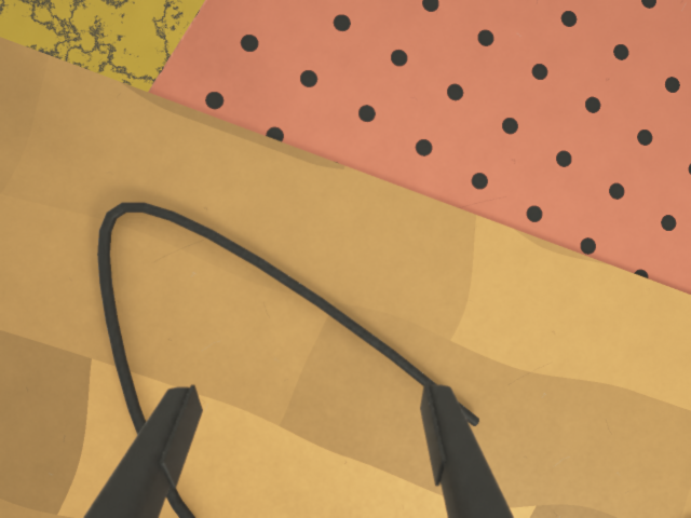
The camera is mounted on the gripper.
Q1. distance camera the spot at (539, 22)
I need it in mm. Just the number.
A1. 177

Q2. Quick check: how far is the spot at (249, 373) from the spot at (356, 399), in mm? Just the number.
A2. 47

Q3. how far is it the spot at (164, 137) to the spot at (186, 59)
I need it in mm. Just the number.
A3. 35

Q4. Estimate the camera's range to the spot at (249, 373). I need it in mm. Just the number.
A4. 161

